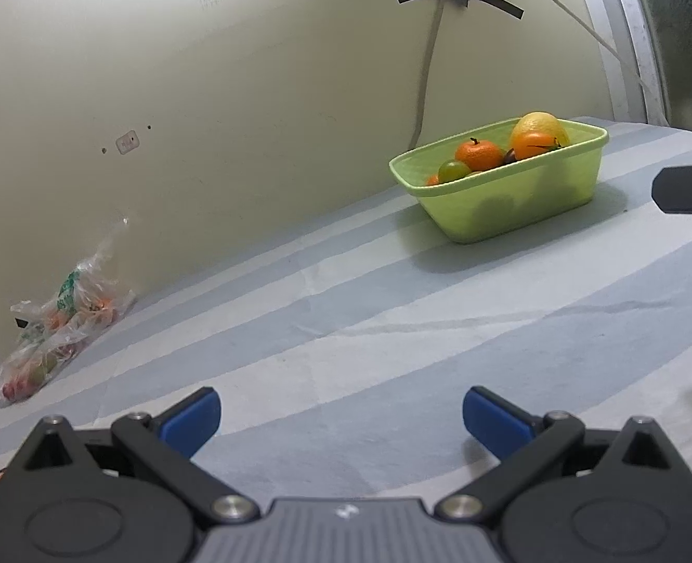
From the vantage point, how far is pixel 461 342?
0.196m

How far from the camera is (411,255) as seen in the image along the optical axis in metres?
0.297

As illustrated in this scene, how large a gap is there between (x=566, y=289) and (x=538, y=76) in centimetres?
46.0

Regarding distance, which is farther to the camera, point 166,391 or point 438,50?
point 438,50

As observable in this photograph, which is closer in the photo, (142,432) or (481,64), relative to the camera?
(142,432)

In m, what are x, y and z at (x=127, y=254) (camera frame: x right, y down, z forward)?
(-0.322, -0.044, 0.508)

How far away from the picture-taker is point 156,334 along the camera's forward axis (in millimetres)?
371

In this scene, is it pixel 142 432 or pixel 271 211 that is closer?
pixel 142 432

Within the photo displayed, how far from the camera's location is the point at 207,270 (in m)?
0.508

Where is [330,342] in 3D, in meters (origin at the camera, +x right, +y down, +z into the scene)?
(-0.010, 0.038, 0.240)

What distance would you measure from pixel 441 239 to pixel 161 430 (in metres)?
0.257

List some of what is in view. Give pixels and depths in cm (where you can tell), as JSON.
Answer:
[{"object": "large yellow citrus", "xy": [540, 127]}, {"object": "striped blue-and-white sheet", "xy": [389, 318], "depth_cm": 23.7}, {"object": "green fruit", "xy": [454, 170]}, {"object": "lime-green basket", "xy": [524, 199], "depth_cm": 25.0}]

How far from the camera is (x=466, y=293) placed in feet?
0.751

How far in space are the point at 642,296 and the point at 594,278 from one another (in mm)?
33

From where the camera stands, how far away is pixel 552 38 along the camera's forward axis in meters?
0.453

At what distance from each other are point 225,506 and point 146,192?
1.702ft

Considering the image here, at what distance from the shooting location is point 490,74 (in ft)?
1.555

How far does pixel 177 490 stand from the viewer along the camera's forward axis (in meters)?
0.061
